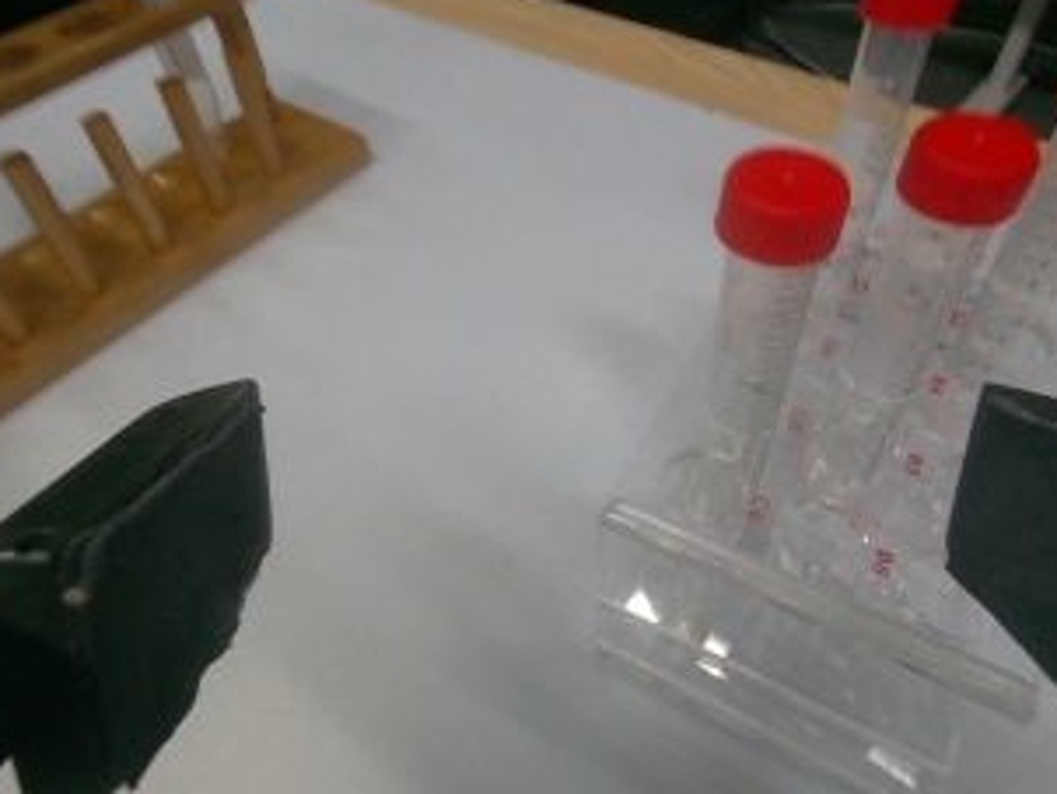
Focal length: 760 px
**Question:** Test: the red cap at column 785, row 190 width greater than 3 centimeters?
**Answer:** no

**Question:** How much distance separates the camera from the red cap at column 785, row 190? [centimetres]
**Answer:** 12.3 centimeters

